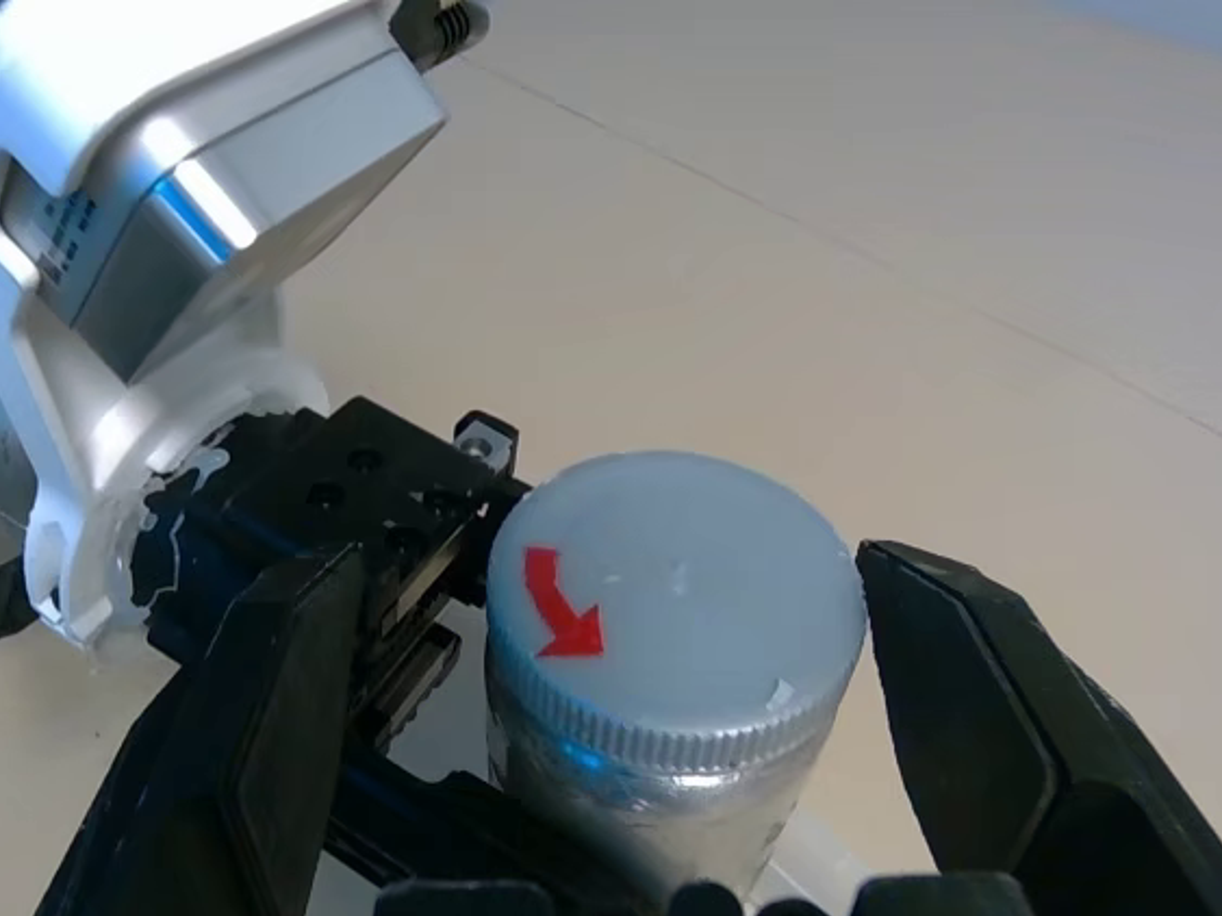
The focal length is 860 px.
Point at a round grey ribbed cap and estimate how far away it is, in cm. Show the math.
Position in the image: (678, 602)
Edge pixels: (489, 611), (862, 611)
Apparent size = 862 − 489 = 373 px
True size ≈ 4.9 cm
Depth = focal length × true size / apparent size = 860 × 4.9 / 373 = 11.3 cm
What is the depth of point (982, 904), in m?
0.061
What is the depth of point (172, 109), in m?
0.085
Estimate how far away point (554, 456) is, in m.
0.325
